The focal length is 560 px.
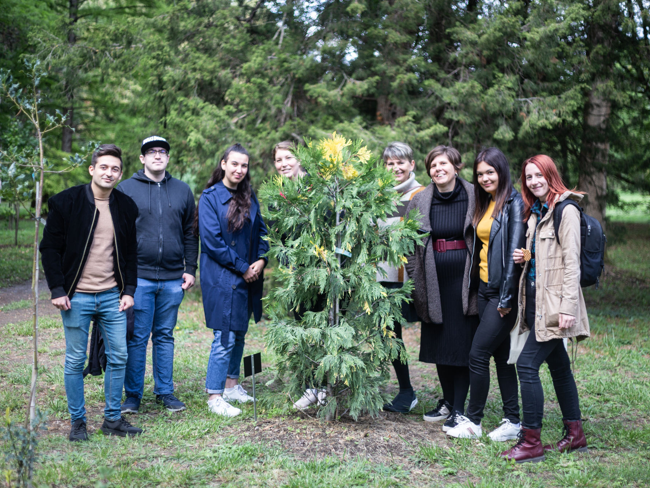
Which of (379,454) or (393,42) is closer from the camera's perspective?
(379,454)

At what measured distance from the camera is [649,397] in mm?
5165

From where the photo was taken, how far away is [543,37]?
7.83 metres

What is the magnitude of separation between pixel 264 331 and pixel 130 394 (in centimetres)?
394

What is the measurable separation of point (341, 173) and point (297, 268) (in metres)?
0.76

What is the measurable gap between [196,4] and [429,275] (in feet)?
23.7

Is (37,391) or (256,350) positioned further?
(256,350)

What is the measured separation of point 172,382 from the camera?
5100 millimetres

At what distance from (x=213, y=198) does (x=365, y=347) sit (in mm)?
1714

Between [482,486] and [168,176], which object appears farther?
[168,176]

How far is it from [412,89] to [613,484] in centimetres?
653

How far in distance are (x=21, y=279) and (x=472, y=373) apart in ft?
35.6

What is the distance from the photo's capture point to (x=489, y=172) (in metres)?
3.94

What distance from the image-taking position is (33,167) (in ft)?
10.5

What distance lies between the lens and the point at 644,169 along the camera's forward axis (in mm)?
12539

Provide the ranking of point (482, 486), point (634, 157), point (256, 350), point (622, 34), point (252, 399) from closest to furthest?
point (482, 486) → point (252, 399) → point (256, 350) → point (622, 34) → point (634, 157)

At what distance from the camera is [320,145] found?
4.08 meters

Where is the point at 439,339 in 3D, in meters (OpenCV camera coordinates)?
(0.89, 0.74, 4.34)

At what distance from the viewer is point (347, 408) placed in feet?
14.0

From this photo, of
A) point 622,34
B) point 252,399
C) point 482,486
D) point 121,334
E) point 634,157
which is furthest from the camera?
point 634,157

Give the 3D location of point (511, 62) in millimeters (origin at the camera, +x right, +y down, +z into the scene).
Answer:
(2784, -2712, 8333)

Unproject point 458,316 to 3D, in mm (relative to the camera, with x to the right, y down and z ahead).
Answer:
(1022, 553, 4270)

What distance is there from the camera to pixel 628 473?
343cm
